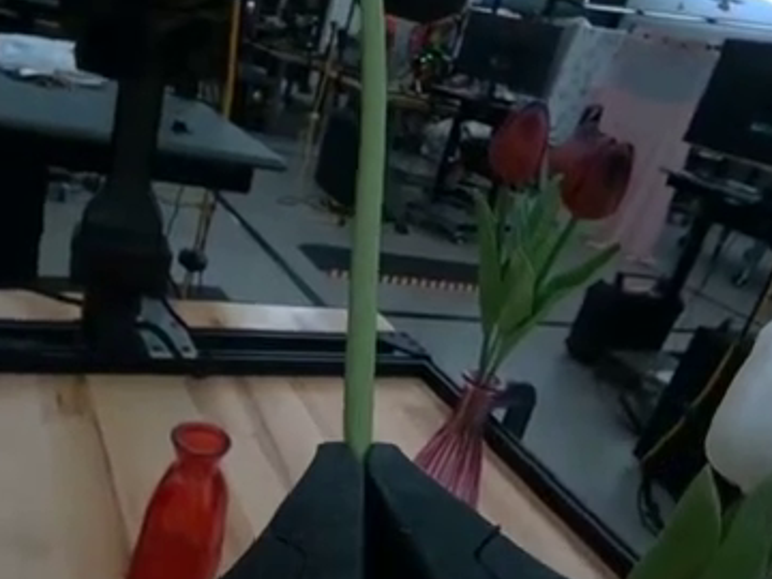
As a diptych made by cutting this image in two, which panel omits the maroon tulip at [526, 131], left or right?
Left.
If someone pokes the right side of the red vase at [176, 554] from the camera's perspective, does it slide farther or closer with respect to the maroon tulip at [526, 131]?
Farther.
If the robot must leave behind whichever item appears nearer the top of the photo, which of the maroon tulip at [526, 131] or the red vase at [176, 554] does it take?
The red vase.
